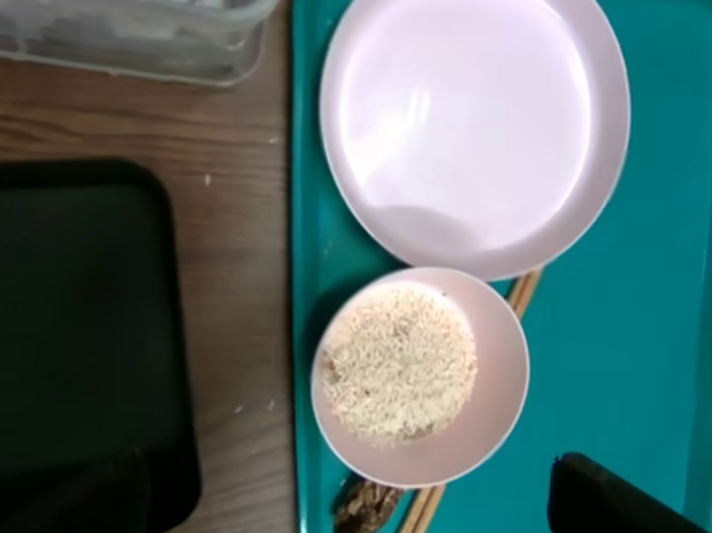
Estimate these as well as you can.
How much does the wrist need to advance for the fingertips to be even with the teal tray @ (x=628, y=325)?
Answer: 9.3 in
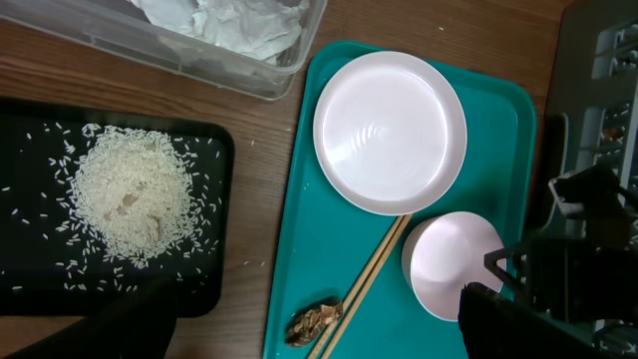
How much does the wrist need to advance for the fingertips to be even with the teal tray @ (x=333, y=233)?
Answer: 9.3 in
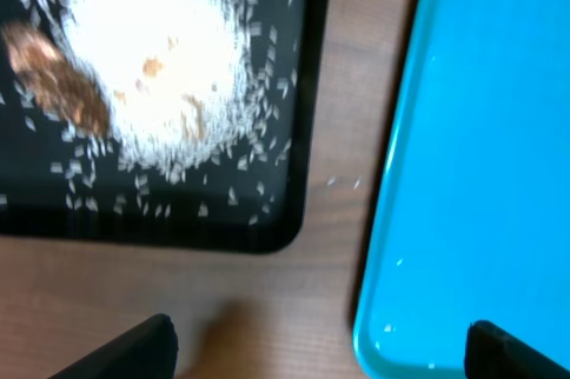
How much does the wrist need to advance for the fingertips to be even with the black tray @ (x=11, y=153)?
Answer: 6.1 in
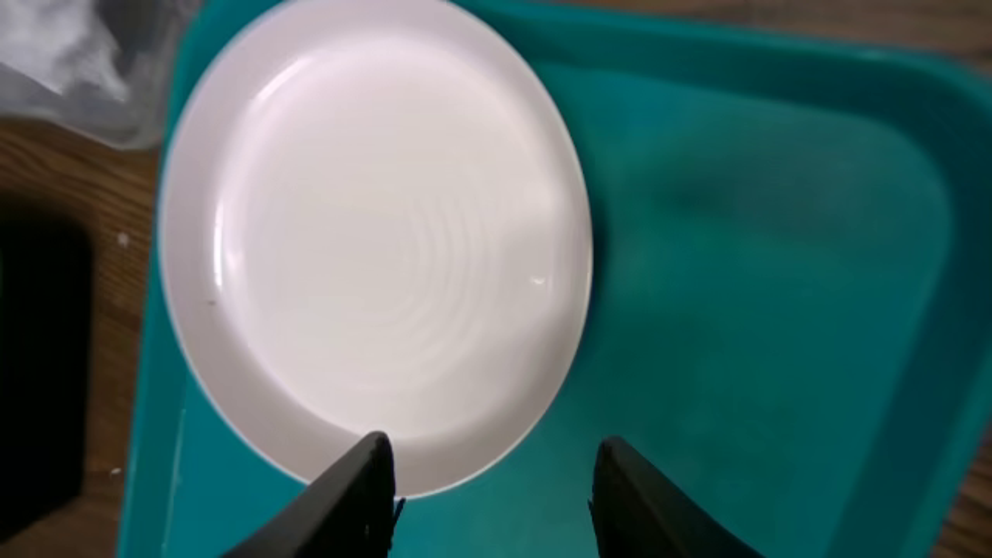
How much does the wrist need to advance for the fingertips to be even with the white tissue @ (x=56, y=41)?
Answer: 6.5 in
